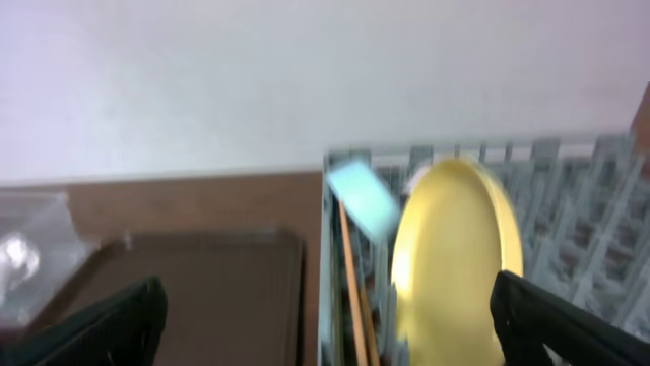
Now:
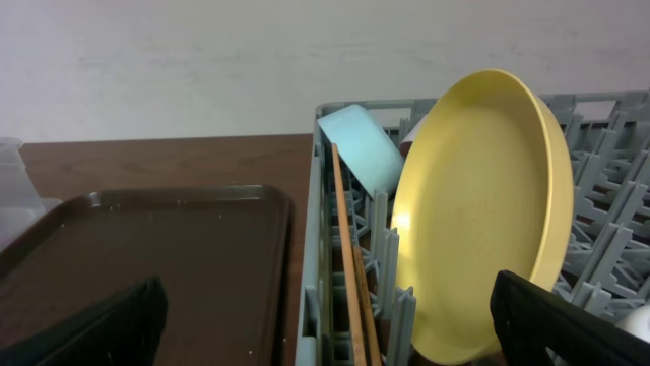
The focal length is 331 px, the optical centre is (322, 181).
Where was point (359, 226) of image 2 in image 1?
[364, 269]
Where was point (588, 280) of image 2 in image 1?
hidden
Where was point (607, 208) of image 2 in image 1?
[587, 246]
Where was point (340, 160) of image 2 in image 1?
[347, 215]
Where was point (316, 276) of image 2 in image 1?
[329, 324]
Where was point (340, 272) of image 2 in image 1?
[349, 314]
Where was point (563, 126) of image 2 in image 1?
[548, 166]
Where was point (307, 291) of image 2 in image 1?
[322, 342]
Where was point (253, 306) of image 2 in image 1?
[274, 344]
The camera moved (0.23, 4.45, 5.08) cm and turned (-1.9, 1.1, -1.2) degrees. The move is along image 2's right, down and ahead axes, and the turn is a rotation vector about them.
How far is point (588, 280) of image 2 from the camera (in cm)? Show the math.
In image 1: hidden, so can't triangulate
Depth by eye ≈ 25.0 cm
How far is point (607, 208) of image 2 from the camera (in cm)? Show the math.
In image 1: (587, 246)
Lens distortion: small
Corrected for the turn = (587, 246) rotated by (1.9, -1.1, 1.2) degrees = (574, 239)
Shift in x = 574 - 607 = -33 px
Pixels from centre = 574 - 322 = 252 px
Depth = (focal length · move right - pixels from centre · move ahead) / shift = (331 · 0.23 - 252 · 5.08) / (-33) = (76.13 - 1280.16) / (-33) = -1204.03 / (-33) = 36.5 cm
